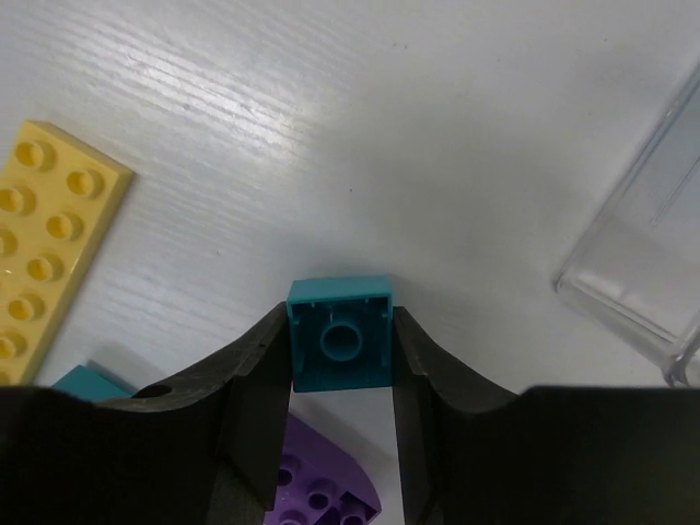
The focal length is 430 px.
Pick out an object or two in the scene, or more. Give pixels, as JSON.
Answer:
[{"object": "clear bin", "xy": [645, 261]}]

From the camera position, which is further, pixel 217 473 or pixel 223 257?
pixel 223 257

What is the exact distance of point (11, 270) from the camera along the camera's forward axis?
13.8cm

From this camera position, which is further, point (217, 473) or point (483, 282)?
point (483, 282)

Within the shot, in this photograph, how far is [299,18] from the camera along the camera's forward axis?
5.19 inches

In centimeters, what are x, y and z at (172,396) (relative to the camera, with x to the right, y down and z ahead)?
(-3.1, 2.3, 7.1)

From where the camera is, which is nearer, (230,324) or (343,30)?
(343,30)

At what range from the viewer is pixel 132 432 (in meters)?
0.046

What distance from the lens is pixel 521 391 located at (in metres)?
0.167

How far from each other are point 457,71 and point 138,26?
10.0 centimetres

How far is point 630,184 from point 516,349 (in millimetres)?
71

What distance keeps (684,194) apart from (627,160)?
0.084 feet

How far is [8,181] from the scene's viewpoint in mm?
131

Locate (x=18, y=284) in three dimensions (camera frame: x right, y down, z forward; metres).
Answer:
(-0.112, 0.008, 0.139)

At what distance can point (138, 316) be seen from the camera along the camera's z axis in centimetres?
15.3

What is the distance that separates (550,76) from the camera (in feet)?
0.456

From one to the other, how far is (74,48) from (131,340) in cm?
9.8

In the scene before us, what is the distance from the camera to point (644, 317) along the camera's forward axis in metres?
0.162
